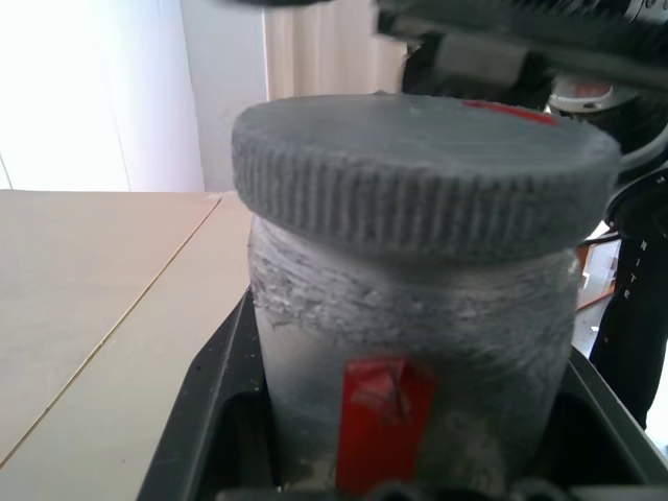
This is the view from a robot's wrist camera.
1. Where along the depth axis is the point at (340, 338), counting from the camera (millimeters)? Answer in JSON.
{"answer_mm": 58}
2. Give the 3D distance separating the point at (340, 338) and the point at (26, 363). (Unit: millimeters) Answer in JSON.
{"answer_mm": 358}
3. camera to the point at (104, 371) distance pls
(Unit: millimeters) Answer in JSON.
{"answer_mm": 308}
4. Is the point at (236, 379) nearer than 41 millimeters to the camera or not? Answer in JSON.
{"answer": false}
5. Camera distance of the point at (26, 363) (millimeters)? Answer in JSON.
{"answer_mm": 313}
